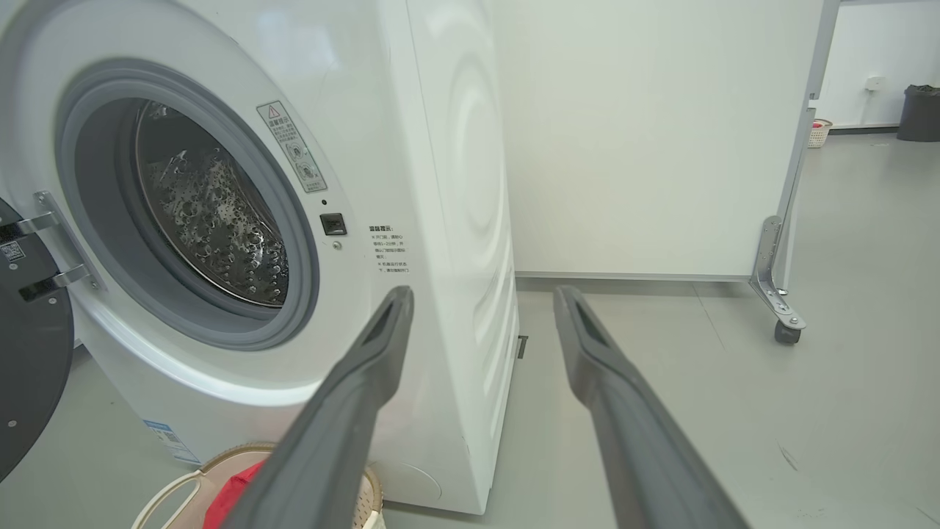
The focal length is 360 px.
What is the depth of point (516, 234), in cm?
94.4
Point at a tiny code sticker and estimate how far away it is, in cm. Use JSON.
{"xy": [390, 247], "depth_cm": 30.8}
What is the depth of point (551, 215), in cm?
89.8
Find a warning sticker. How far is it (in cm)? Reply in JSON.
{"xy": [272, 111], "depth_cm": 29.2}
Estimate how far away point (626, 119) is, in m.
0.755
